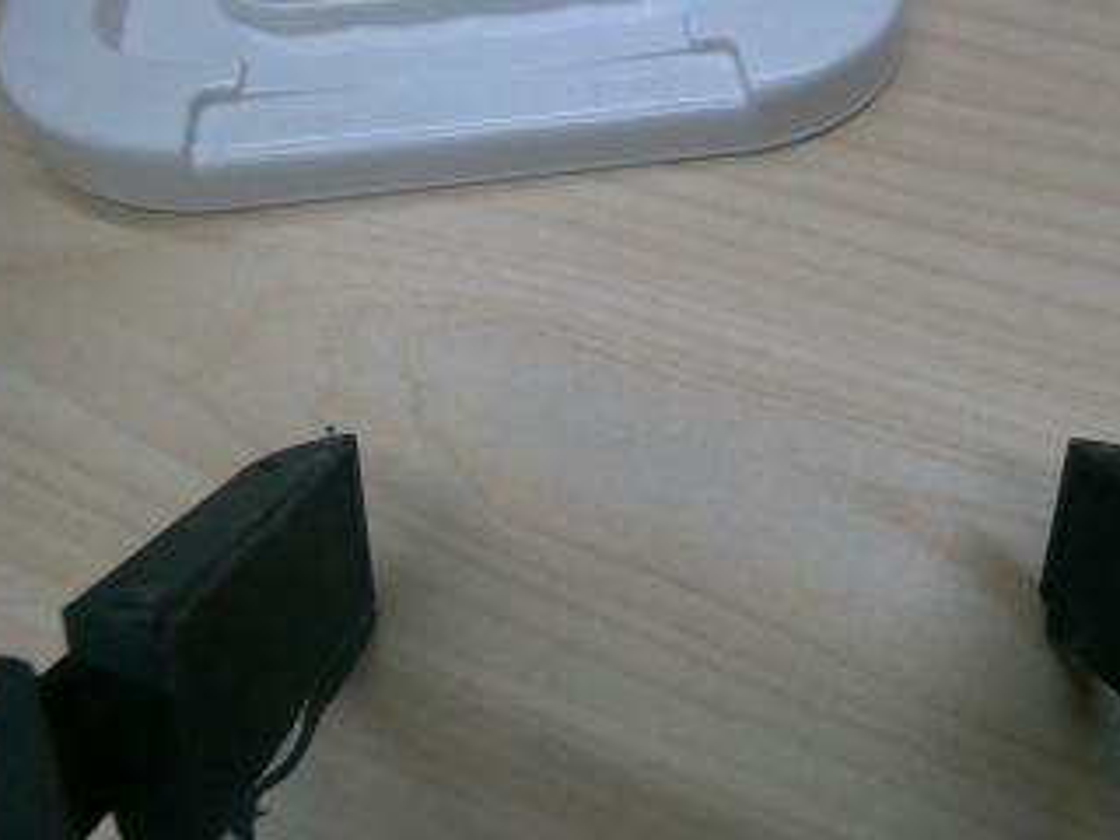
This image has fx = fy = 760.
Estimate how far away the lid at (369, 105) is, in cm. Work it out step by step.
Real span ≈ 14.5 cm
Endpoints: (15, 105), (862, 105)
Span in the image = 862 − 15 = 847 px
Depth = focal length × real span / span in the image = 760 × 14.5 / 847 = 13.0 cm
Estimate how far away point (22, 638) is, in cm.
9.7
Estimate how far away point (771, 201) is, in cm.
13.1
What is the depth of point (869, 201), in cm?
13.1
